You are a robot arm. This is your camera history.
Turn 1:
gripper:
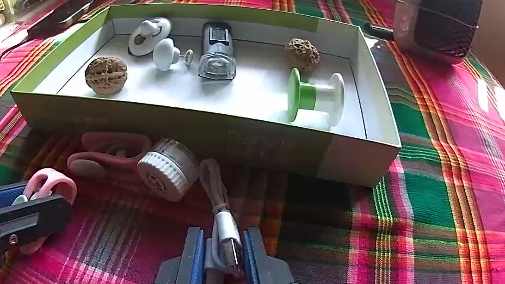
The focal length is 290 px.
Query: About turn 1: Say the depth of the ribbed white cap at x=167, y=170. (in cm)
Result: 12.4
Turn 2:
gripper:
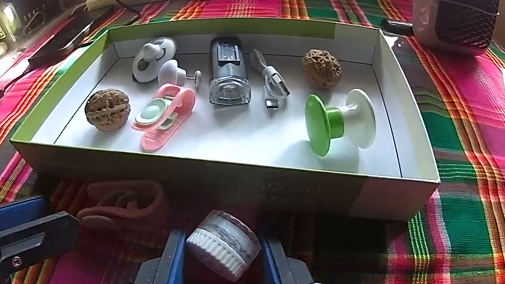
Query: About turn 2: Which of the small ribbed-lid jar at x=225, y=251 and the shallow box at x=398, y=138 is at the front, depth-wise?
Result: small ribbed-lid jar
